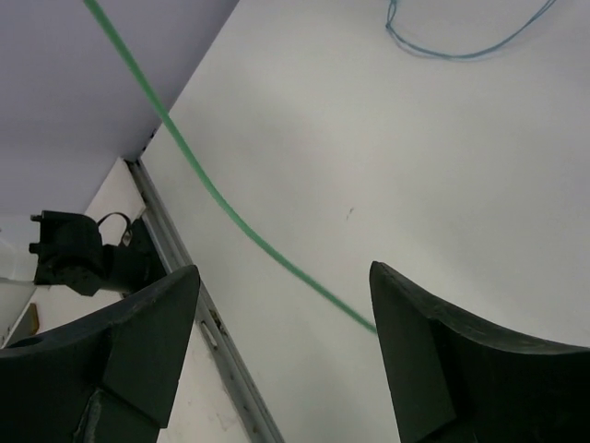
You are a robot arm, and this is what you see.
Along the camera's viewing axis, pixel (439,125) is 0.305 meters out.
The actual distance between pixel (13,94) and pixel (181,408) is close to 0.541 meters.
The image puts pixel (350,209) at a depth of 0.339 meters.
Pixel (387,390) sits 0.272 meters from the camera.
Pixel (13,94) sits 0.565 meters from the camera.
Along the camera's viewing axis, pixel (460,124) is 0.293 meters out.
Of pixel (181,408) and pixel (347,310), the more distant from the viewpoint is pixel (181,408).
